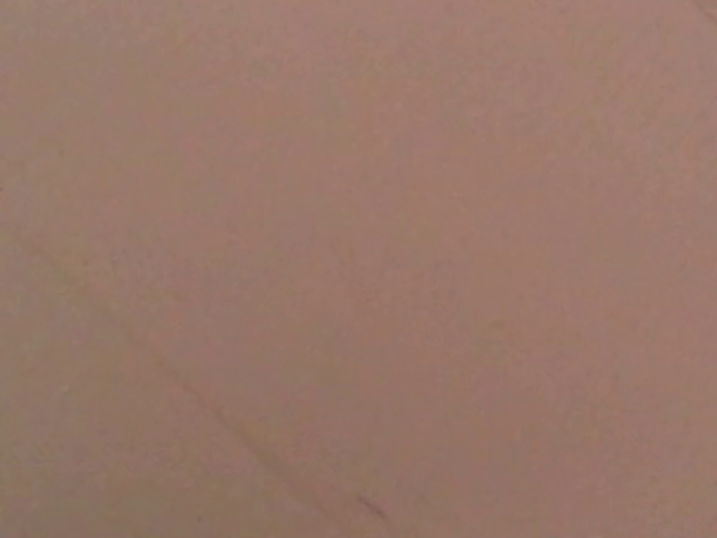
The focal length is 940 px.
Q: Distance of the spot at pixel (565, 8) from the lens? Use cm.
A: 20.6 centimeters
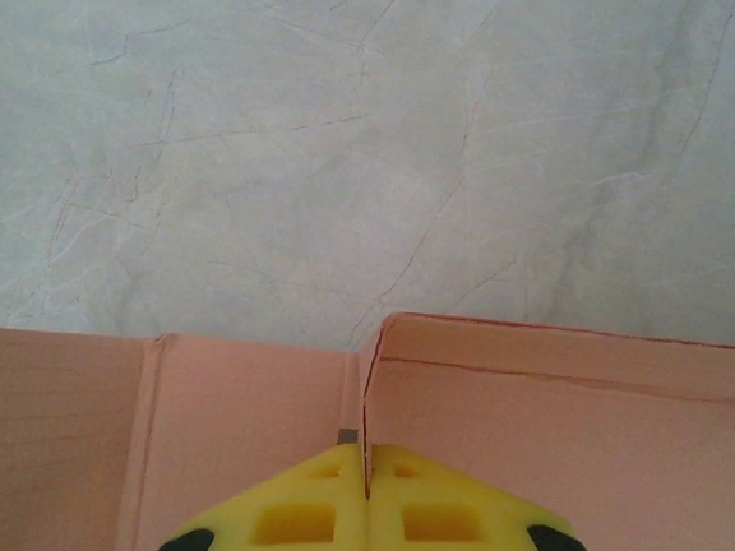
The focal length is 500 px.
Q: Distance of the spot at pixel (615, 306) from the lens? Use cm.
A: 14.2 centimeters
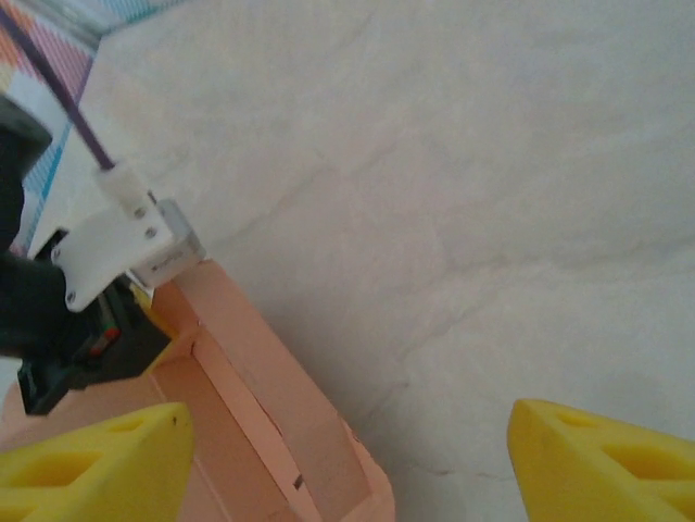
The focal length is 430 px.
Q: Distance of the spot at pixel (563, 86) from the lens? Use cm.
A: 27.1 centimeters
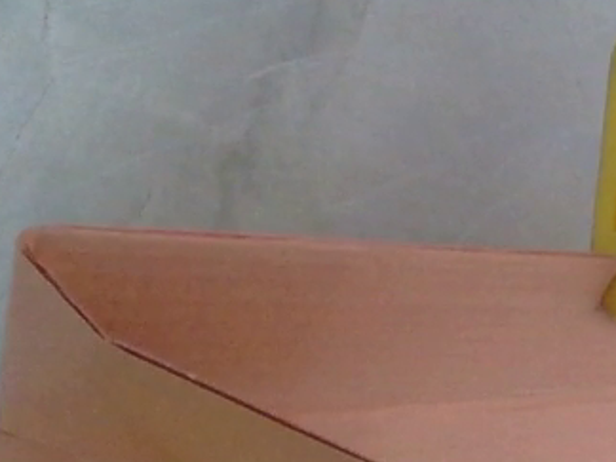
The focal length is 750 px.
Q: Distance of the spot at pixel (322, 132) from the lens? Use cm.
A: 17.3 centimeters
